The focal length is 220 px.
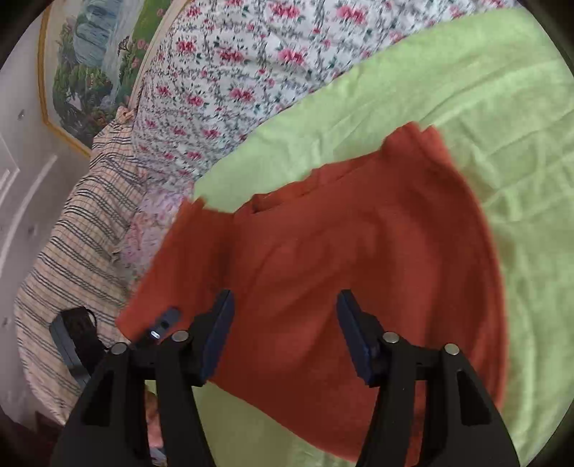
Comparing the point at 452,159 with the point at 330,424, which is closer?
the point at 330,424

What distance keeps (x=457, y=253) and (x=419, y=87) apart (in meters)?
0.228

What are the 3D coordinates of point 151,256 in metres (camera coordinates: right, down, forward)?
(-0.483, 0.069, 0.694)

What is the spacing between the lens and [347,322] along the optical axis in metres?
0.093

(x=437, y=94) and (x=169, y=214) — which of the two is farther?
(x=169, y=214)

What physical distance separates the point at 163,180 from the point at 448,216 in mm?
914

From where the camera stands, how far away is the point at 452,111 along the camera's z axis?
0.156 meters

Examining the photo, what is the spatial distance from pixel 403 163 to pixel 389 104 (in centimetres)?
12.4

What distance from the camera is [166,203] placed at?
0.728 m

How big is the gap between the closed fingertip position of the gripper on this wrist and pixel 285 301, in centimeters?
9.6

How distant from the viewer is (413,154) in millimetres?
164

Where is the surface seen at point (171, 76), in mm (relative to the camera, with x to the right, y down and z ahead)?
(-271, -384, 373)

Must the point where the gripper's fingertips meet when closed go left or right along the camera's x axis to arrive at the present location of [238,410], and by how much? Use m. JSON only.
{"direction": "left", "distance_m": 0.057}

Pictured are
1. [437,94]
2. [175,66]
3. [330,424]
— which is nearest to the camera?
[330,424]

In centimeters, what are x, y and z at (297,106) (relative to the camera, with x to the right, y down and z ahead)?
(2.5, -26.1, 38.6)

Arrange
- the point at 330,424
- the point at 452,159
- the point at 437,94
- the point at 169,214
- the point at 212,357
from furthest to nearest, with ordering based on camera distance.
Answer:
the point at 169,214 > the point at 437,94 > the point at 452,159 > the point at 330,424 > the point at 212,357

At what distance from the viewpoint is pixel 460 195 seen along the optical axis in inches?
4.78

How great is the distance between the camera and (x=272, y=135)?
0.429 m

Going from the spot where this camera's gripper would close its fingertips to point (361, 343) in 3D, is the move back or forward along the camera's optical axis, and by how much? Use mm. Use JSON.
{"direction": "back", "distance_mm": 54}

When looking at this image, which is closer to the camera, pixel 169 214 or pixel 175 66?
pixel 175 66

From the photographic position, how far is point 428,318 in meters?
0.109

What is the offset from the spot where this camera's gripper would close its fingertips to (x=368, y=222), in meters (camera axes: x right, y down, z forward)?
(0.076, -0.050, 0.065)

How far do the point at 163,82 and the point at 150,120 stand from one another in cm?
16.2

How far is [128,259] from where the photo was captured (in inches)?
26.51

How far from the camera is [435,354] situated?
0.064 m

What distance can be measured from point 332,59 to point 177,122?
435mm

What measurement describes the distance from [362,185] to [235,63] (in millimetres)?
374
